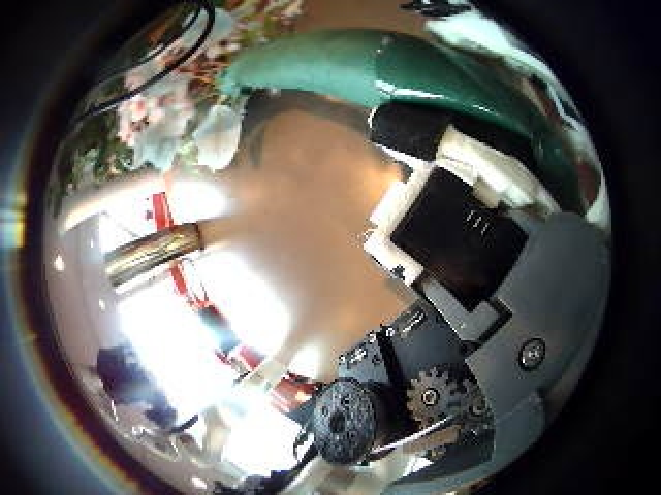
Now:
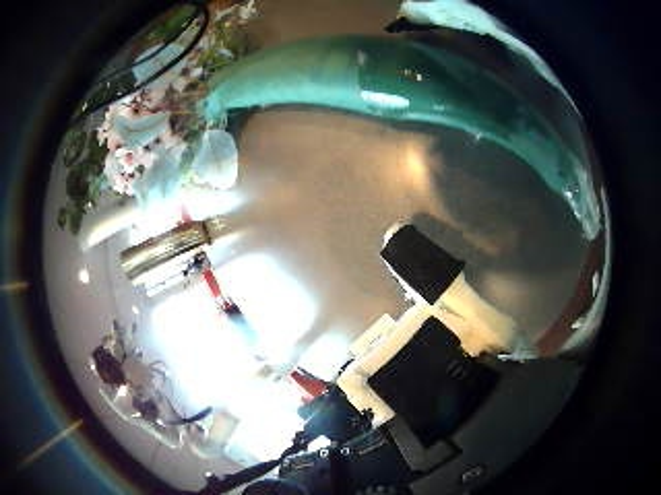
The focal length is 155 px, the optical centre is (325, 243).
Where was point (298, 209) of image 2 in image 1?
[361, 252]
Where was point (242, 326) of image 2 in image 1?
[219, 331]
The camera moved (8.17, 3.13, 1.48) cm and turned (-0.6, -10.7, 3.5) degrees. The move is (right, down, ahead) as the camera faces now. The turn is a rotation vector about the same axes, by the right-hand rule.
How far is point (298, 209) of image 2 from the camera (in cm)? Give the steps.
Match in image 1: (361, 252)
Lens distortion: small
Corrected for the turn = (361, 252) rotated by (0.6, 10.7, -3.5) degrees = (394, 248)
Parallax in x = 394 − 298 = 96 px
Pixels from centre = 394 − 325 = 69 px
Depth = (focal length × move right − pixels from centre × move ahead) / parallax = (155 × 8.17 − 69 × 1.48) / 96 = (1266.35 − 102.12) / 96 = 1164.23 / 96 = 12.1 cm
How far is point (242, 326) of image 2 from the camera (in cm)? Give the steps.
Match in image 1: (219, 331)
Lens distortion: too large to triangulate
Estimated depth ≈ 100.7 cm
